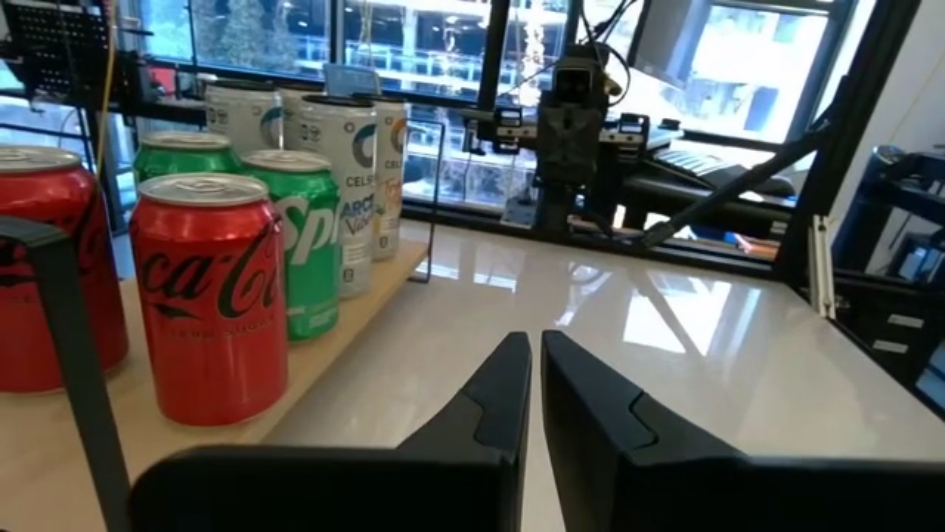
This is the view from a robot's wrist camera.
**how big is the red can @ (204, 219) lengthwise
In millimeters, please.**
Best guess, 125mm.

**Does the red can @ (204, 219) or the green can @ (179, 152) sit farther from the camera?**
The green can, it's more distant.

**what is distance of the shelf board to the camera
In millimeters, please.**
Around 203mm.

